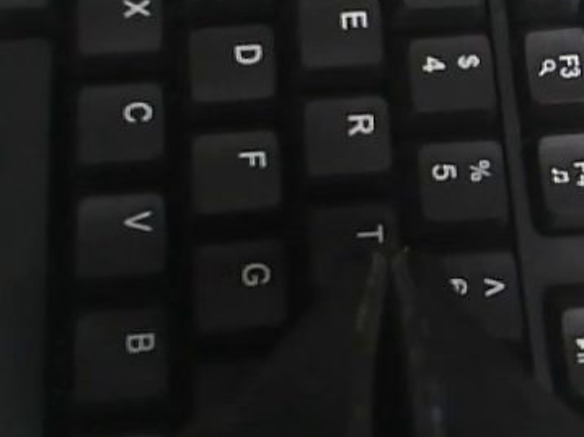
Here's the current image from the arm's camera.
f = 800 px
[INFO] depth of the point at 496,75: 13.6 centimeters
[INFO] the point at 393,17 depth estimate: 13.8 centimeters
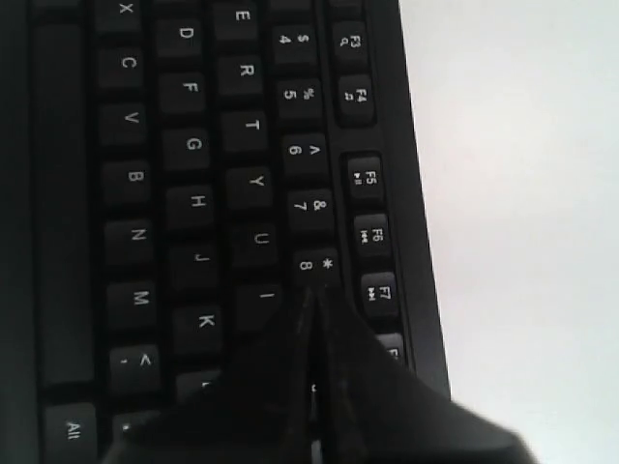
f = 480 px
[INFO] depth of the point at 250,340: 14.6 centimeters
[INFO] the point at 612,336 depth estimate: 18.0 centimeters
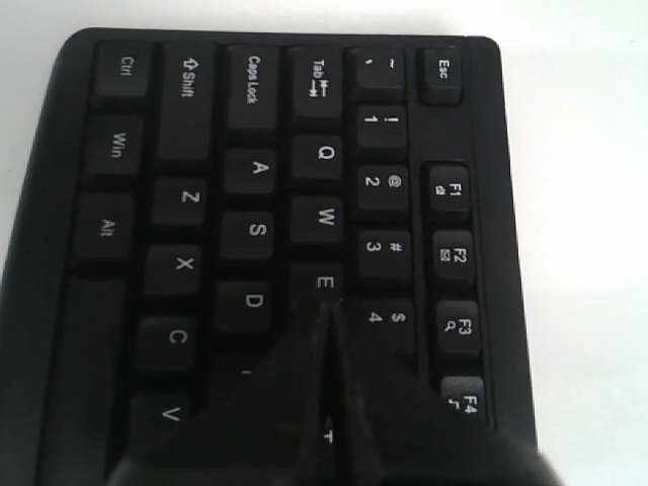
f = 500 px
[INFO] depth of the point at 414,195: 14.2 centimeters
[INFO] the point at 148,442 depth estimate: 12.1 centimeters
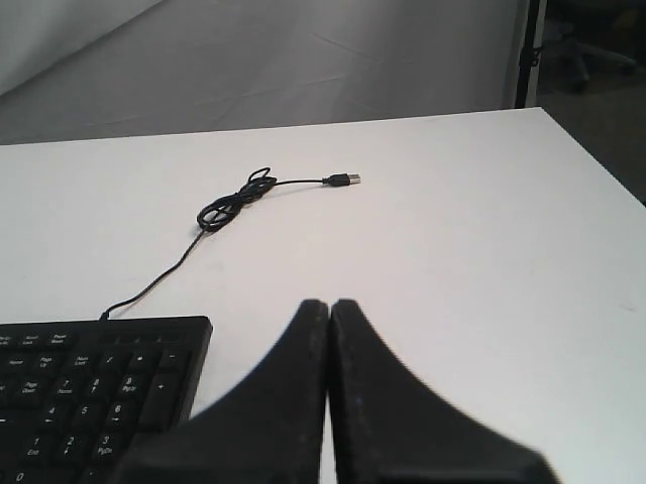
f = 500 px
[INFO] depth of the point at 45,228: 50.7 centimeters
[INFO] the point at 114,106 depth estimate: 109.3 centimeters
